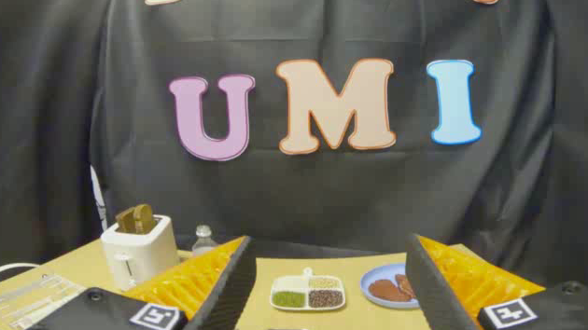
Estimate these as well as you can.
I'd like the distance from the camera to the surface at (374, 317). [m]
0.526 m
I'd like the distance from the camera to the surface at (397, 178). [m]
0.892 m
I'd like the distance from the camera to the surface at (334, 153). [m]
0.915 m
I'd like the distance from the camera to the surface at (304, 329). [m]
0.509 m
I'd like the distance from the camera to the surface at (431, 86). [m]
0.879 m
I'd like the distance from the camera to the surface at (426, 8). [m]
0.867 m
